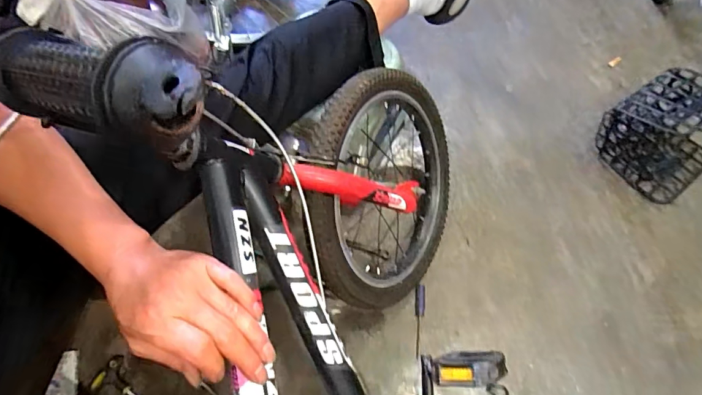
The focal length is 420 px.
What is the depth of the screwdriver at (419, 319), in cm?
77.7
